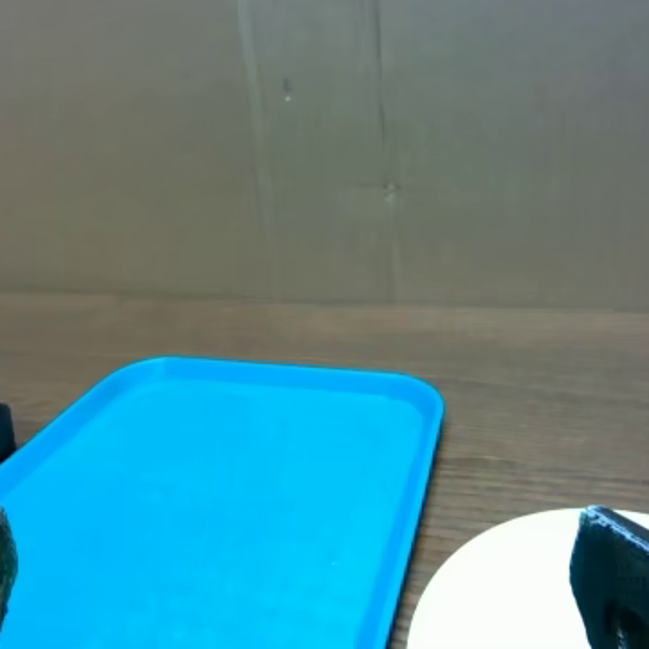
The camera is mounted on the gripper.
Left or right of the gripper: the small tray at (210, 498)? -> Left.
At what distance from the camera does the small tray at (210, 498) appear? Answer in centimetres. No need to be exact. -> Around 38 cm.
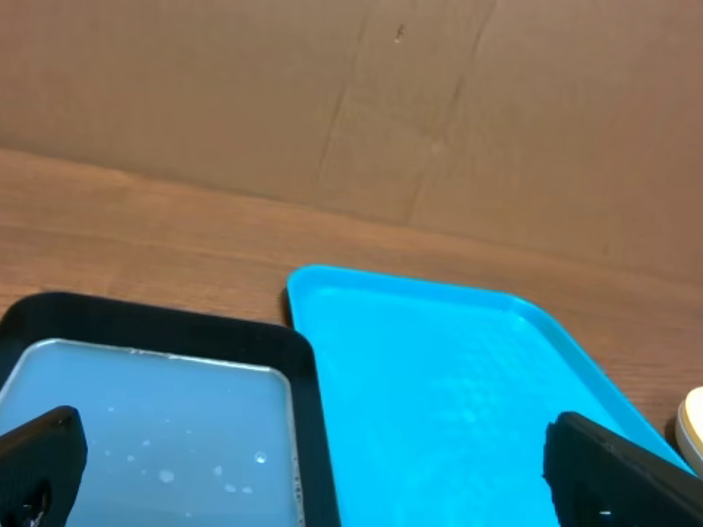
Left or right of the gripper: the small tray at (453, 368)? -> Right.
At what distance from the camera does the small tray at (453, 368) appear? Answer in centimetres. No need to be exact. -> Around 41 cm.
